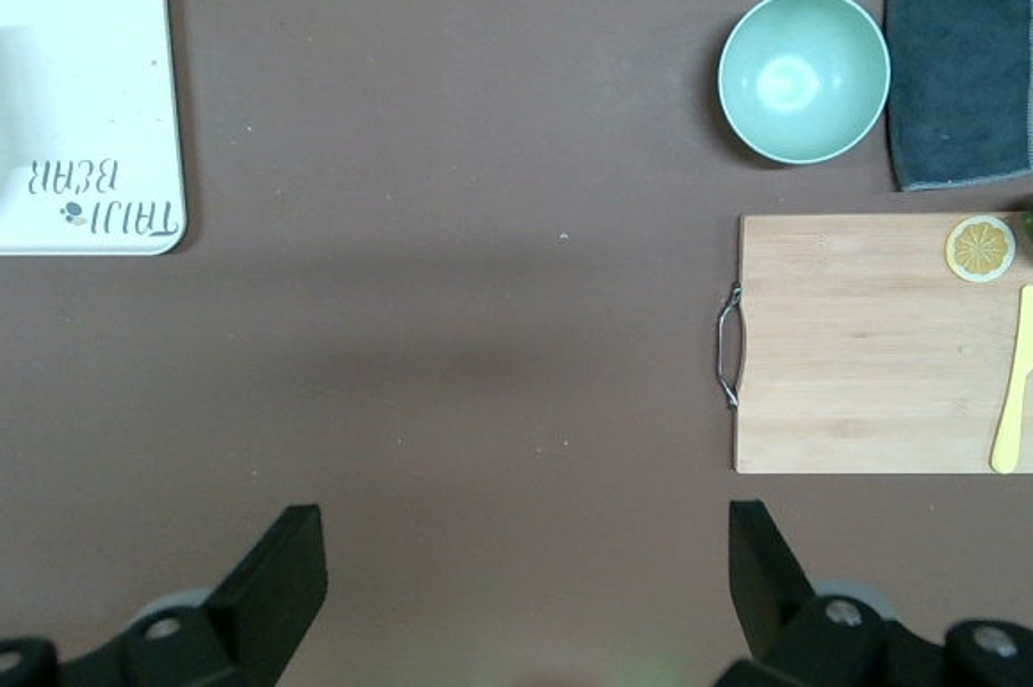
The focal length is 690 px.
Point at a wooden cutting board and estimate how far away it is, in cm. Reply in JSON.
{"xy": [857, 347], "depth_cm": 60.8}
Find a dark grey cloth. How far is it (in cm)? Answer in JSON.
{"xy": [964, 34], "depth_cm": 57.1}
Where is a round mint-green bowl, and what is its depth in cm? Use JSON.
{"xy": [804, 75], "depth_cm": 57.1}
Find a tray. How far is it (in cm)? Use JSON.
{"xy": [89, 100], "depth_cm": 59.9}
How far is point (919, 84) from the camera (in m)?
0.579
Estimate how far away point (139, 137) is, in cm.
60.2
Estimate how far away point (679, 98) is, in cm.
58.9
